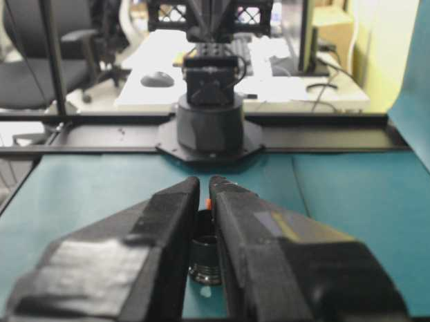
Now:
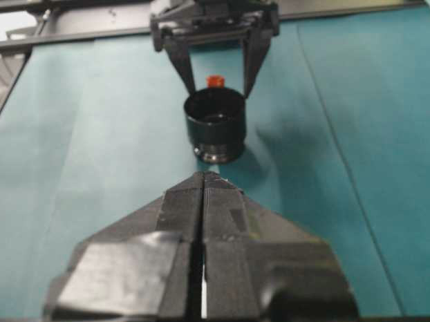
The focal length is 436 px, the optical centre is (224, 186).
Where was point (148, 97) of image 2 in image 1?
hidden
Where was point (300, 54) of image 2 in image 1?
[294, 184]
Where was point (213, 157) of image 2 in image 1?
[206, 277]
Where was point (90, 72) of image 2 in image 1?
[94, 184]
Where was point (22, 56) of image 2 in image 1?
[30, 163]
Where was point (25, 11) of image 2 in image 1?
[40, 121]
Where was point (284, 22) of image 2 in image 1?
[280, 154]
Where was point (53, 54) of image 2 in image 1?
[61, 163]
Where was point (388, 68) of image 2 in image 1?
[376, 203]
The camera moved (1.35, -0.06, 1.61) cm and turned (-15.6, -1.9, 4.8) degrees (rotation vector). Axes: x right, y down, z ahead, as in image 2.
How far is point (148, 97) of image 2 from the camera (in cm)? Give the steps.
Match in image 1: hidden, so can't triangulate
Depth by eye ≈ 62.5 cm
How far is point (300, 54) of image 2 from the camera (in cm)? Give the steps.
Match in image 1: (294, 184)
Lens distortion: small
Without the rotation = (294, 184) rotated by (15.6, 1.9, -4.8) degrees = (307, 55)
Disparity in x = 307 - 300 = 7 px, too small to triangulate
Depth by eye ≈ 68.7 cm
